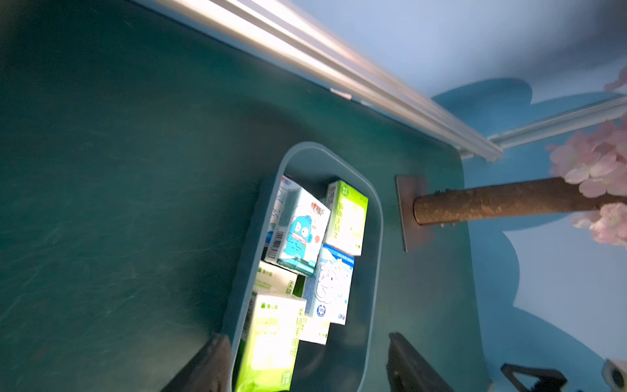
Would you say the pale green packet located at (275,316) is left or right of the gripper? left
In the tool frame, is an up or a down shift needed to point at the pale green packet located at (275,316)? down
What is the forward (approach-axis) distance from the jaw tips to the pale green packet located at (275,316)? 2.6 inches
